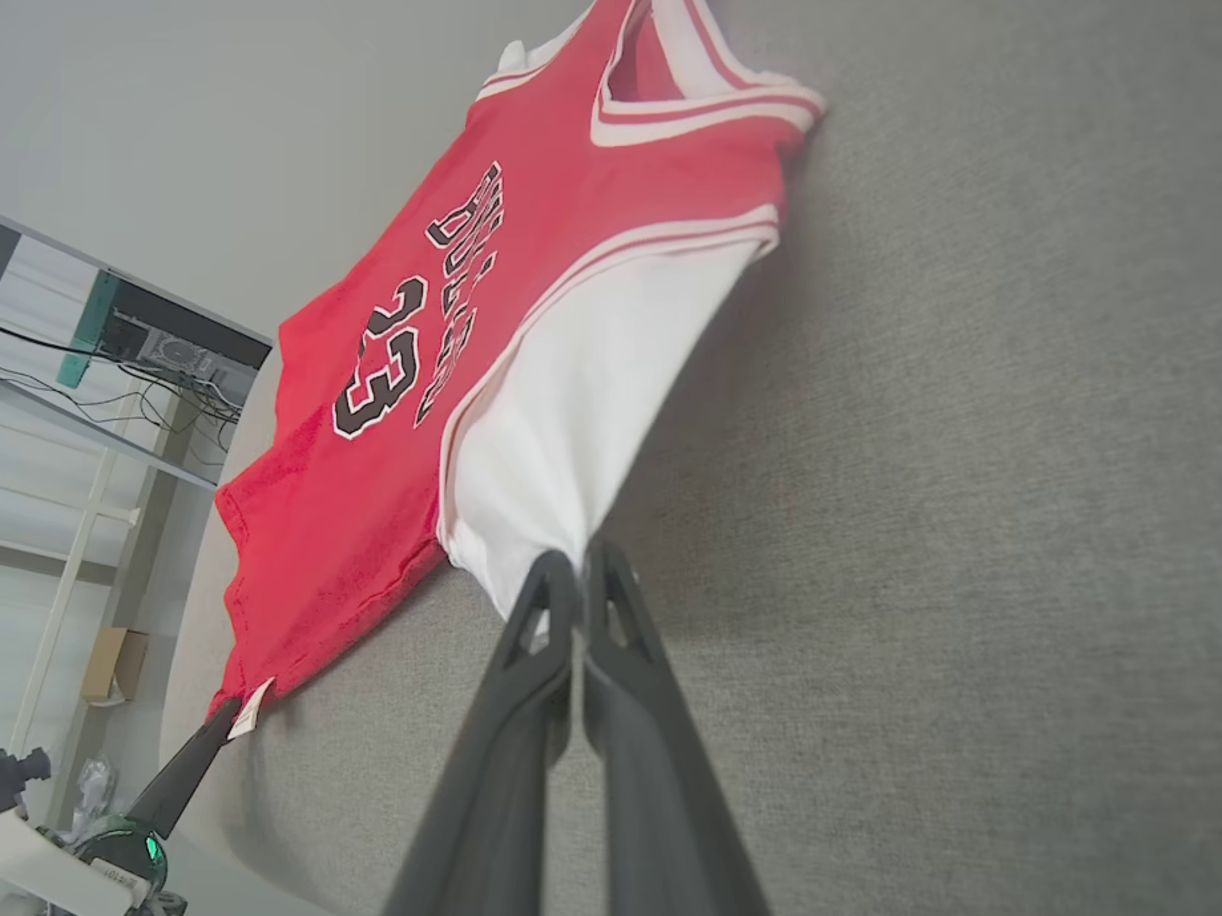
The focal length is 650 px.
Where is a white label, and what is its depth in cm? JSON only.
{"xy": [249, 711], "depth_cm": 39.1}
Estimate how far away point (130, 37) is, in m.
0.636
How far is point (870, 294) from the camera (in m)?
0.175
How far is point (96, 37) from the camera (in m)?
0.632
